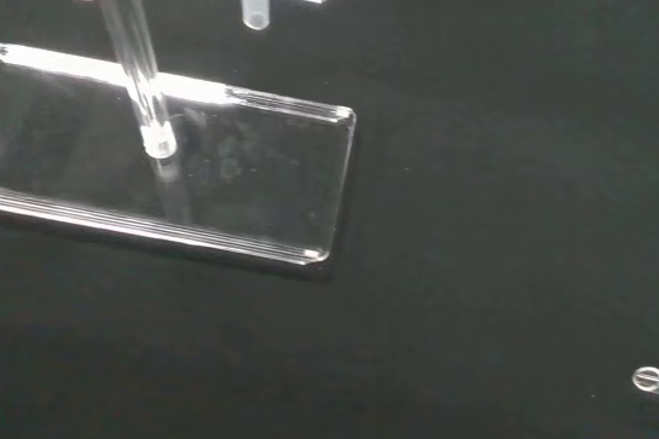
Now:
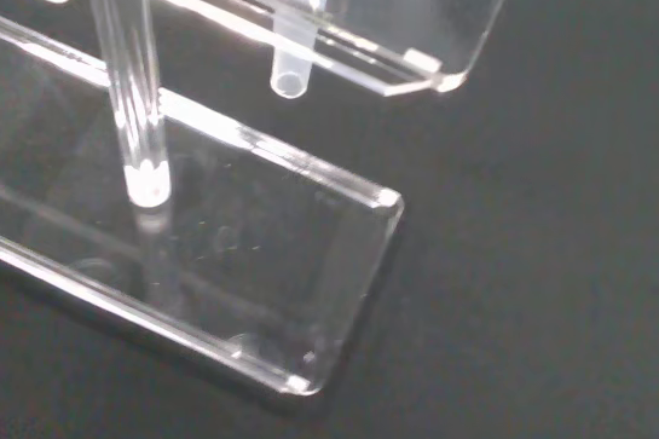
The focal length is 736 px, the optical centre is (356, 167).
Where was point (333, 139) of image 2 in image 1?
[292, 77]
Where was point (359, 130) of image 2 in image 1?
[311, 65]
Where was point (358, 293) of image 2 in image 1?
[338, 185]
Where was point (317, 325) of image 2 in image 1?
[312, 214]
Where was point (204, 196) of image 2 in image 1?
[203, 141]
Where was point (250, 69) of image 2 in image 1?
[213, 37]
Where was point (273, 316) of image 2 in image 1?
[278, 215]
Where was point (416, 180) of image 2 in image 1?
[364, 93]
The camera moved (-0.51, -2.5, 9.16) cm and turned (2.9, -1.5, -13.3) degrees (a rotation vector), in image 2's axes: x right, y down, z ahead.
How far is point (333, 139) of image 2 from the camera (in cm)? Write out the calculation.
In image 1: (292, 77)
Lens distortion: small
With the camera's turn undone = (292, 77) rotated by (-2.9, 1.5, 13.3) degrees = (329, 104)
Shift in y = 104 − 139 = -35 px
Pixels from centre = 104 − 167 = -63 px
Depth = (focal length × move down − pixels from centre × move ahead) / shift = (736 × (-2.5) − (-63) × 9.16) / (-35) = (-1840 − (-577.08)) / (-35) = -1262.92 / (-35) = 36.1 cm
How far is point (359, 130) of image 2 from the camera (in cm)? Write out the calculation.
In image 1: (311, 65)
Lens distortion: small
With the camera's turn undone = (311, 65) rotated by (-2.9, 1.5, 13.3) degrees = (351, 97)
Shift in y = 97 − 130 = -33 px
Pixels from centre = 97 − 167 = -70 px
Depth = (focal length × move down − pixels from centre × move ahead) / shift = (736 × (-2.5) − (-70) × 9.16) / (-33) = (-1840 − (-641.2)) / (-33) = -1198.8 / (-33) = 36.3 cm
